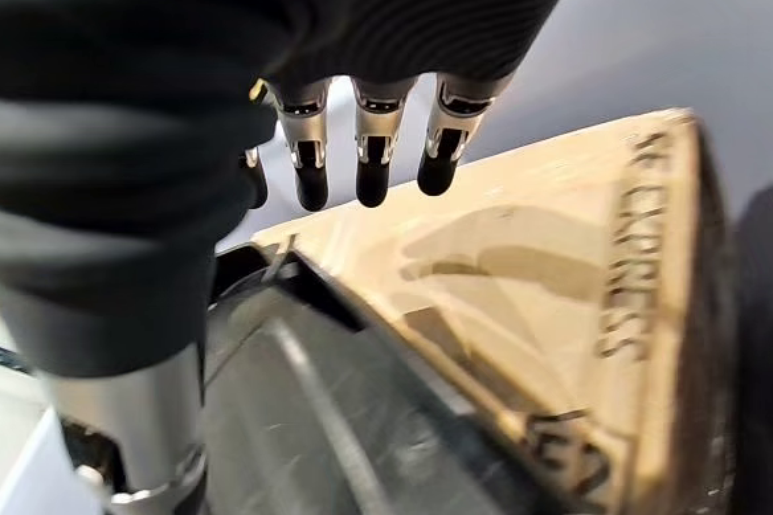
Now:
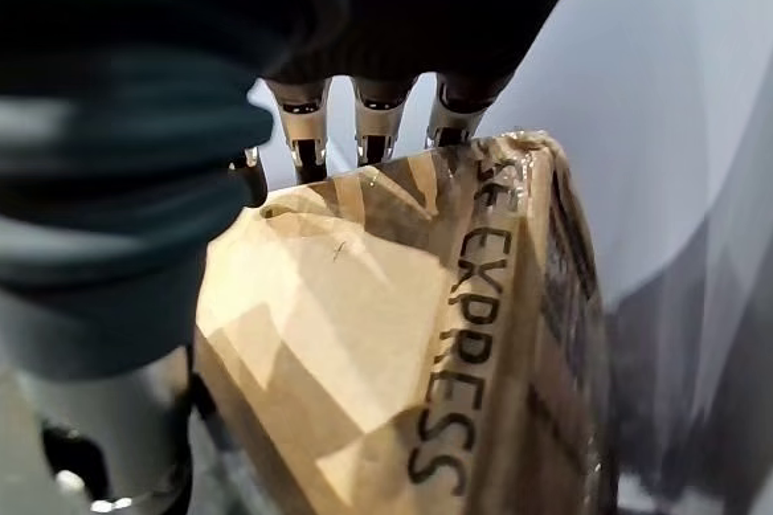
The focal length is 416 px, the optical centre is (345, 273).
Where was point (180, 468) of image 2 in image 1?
on the gripper
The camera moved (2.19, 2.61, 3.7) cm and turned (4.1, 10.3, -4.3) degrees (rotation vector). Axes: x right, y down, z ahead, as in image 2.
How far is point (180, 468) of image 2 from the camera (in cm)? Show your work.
In image 1: it moves with the camera, so can't triangulate
Depth by eye: about 8.2 cm
